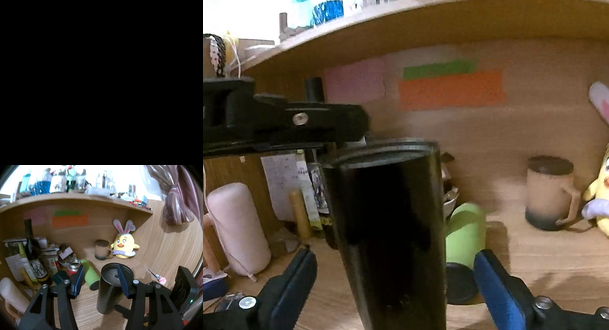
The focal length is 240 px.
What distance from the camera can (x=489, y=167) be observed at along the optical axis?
0.475m

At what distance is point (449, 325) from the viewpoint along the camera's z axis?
22.9 cm

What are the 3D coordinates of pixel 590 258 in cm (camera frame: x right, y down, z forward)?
(29.2, 13.5, 28.0)

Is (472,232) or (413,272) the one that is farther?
(472,232)

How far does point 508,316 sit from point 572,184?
369 mm

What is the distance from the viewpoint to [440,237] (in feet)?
0.412

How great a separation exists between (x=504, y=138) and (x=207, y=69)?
1.904 ft

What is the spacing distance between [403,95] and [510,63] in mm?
227

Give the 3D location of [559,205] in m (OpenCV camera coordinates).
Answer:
(0.260, 0.061, 0.349)

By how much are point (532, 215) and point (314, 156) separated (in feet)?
1.284

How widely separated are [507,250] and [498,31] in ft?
1.179

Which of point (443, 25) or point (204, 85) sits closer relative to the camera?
point (204, 85)

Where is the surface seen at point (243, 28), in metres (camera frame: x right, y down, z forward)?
(-0.366, -0.330, 0.405)

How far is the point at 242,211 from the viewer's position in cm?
31.6

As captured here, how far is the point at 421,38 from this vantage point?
1.251ft

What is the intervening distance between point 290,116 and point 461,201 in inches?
18.37

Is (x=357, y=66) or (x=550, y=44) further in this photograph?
(x=357, y=66)

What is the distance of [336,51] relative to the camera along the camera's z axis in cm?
39.1

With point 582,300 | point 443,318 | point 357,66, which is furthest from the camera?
point 357,66

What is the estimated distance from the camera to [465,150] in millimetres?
484

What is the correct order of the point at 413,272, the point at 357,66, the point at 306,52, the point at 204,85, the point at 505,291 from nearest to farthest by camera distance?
1. the point at 204,85
2. the point at 505,291
3. the point at 413,272
4. the point at 306,52
5. the point at 357,66

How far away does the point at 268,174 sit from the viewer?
456 mm

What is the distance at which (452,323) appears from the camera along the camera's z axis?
0.231 metres
